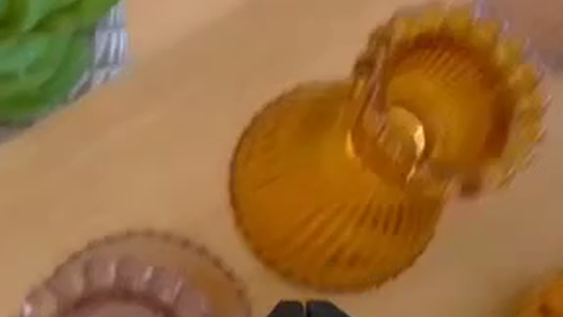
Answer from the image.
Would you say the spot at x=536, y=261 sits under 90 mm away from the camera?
No.
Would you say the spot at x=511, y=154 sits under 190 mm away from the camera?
Yes.
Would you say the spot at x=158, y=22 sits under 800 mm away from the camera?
Yes.
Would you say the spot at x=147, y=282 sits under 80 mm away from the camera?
No.
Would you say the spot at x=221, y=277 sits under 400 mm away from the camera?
Yes.
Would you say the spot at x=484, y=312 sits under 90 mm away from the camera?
No.
